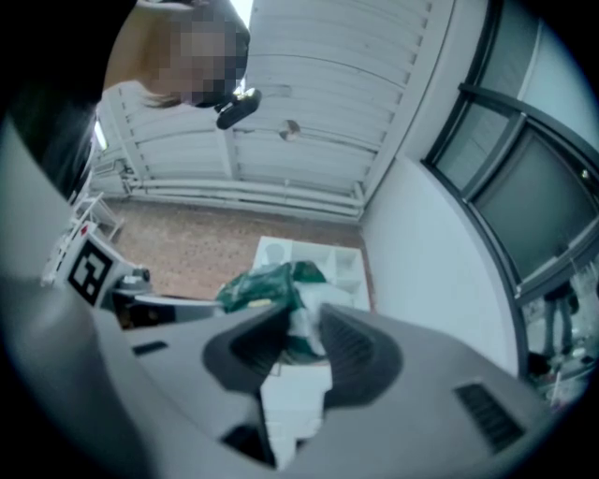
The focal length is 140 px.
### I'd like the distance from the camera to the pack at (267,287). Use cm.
Around 13.2 centimeters.

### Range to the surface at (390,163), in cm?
Around 136.6 centimeters.

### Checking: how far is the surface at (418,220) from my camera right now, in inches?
Around 38.0 inches.

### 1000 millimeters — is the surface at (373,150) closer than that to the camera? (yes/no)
No.

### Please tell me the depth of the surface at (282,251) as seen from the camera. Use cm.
Around 122.9 centimeters.

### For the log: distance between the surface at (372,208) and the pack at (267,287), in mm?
Around 1915 millimeters.

